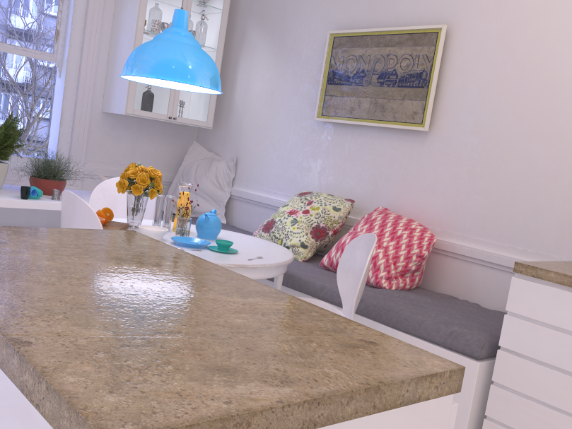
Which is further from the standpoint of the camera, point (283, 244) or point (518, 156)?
point (283, 244)

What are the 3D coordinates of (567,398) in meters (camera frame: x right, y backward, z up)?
(1.10, -2.47, -0.72)

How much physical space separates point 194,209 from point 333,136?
4.69 feet

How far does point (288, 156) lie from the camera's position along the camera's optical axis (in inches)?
187

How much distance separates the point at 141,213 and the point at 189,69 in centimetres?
78

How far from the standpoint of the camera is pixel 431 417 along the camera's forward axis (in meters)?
1.02

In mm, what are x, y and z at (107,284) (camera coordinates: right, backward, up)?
(-350, -1226, -138)

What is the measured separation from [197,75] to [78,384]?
2661 mm

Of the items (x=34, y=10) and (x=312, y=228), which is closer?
(x=312, y=228)

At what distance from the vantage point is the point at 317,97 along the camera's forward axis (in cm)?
456

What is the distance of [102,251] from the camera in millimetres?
1525

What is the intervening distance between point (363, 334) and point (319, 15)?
380 centimetres

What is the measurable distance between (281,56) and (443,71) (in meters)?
1.52

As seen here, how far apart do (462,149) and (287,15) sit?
1.94 metres

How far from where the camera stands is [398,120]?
3.93 metres

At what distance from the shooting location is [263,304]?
4.15 feet

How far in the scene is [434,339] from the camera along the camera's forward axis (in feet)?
9.41

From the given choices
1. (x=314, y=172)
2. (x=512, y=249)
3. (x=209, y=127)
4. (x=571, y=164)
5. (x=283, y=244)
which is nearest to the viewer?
(x=571, y=164)

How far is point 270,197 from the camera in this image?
15.9 ft

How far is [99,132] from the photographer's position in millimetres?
5042

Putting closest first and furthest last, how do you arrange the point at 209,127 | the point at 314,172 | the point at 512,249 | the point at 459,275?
1. the point at 512,249
2. the point at 459,275
3. the point at 314,172
4. the point at 209,127

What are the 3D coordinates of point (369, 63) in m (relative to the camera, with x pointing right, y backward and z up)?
(0.55, -4.12, 0.99)

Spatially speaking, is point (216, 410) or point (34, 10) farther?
point (34, 10)
